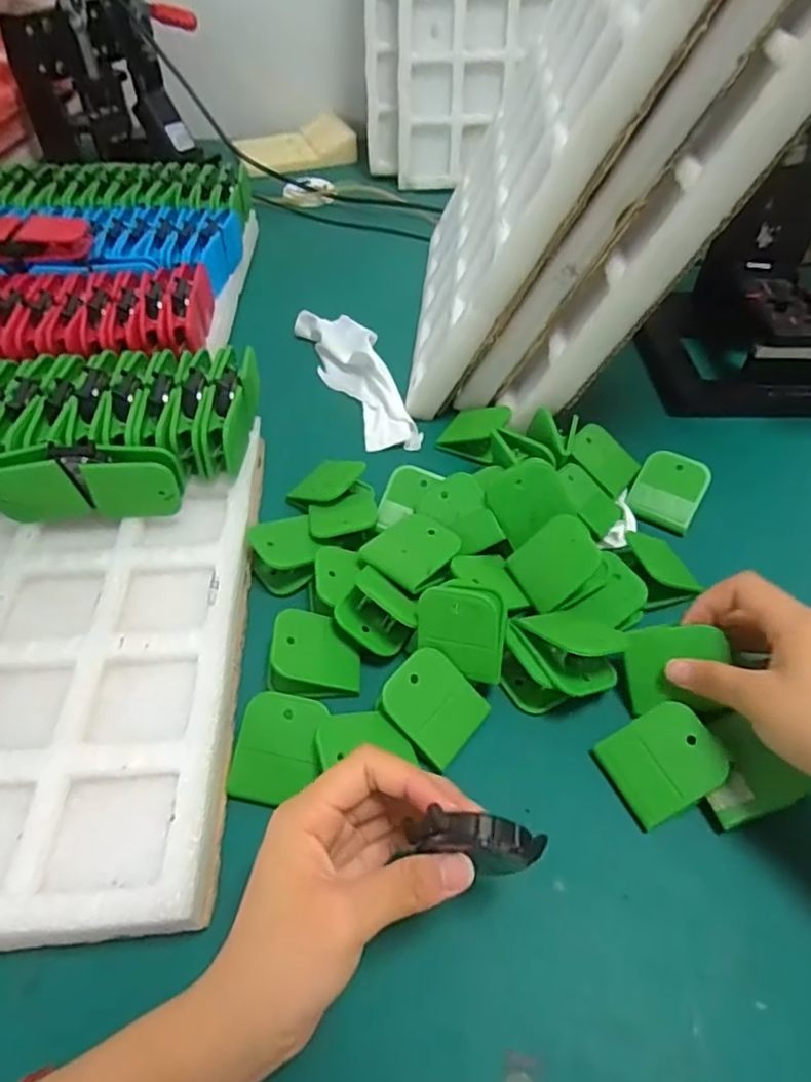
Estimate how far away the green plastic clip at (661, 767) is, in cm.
32.9
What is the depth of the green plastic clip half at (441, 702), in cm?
35.0
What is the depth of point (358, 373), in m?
0.559
